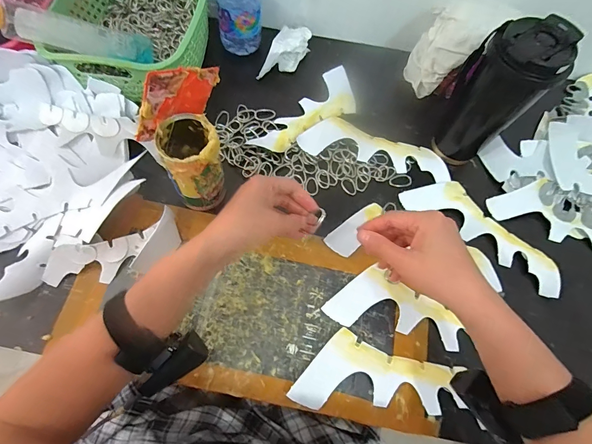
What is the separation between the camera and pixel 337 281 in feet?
1.435

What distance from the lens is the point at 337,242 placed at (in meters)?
0.454

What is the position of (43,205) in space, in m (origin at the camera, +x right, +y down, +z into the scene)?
(-0.327, -0.021, 0.426)

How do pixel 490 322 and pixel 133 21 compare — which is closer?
pixel 490 322

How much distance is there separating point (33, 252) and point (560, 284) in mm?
667

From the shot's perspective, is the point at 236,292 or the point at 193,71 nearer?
the point at 193,71

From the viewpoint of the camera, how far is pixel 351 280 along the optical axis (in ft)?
1.435

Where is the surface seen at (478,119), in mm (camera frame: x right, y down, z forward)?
(236, -134, 455)

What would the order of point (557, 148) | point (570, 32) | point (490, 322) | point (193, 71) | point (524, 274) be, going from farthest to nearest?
point (557, 148), point (524, 274), point (570, 32), point (193, 71), point (490, 322)

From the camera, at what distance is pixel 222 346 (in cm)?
39.4

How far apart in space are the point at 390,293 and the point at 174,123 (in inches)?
13.01

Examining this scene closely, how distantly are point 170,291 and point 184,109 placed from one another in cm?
20.7

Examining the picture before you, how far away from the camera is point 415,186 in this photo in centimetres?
50.4

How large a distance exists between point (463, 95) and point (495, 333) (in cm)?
32.2

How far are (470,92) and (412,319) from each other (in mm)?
298

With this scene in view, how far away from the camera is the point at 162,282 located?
0.965ft

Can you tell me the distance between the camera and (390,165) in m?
0.517

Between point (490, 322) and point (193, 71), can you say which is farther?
point (193, 71)

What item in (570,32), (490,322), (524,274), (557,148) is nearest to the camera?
(490,322)

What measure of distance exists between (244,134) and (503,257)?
0.402 metres

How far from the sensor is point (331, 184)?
1.620ft

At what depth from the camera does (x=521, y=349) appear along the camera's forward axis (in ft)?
0.891

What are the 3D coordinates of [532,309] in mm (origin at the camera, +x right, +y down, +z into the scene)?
(297, 110, 443)
